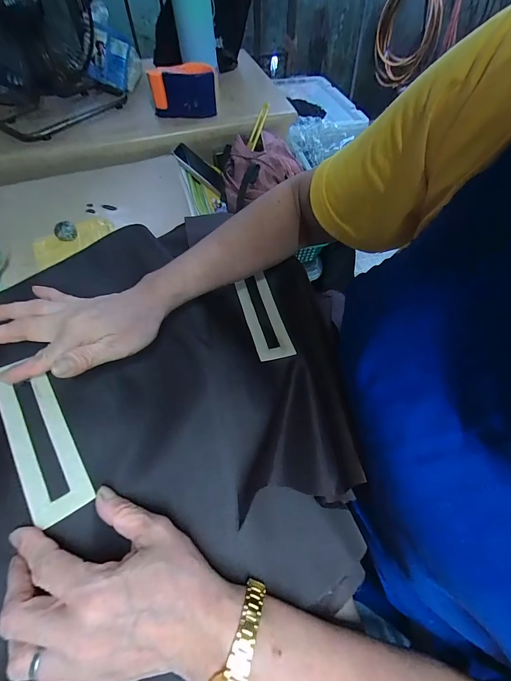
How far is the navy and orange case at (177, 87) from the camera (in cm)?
69.6
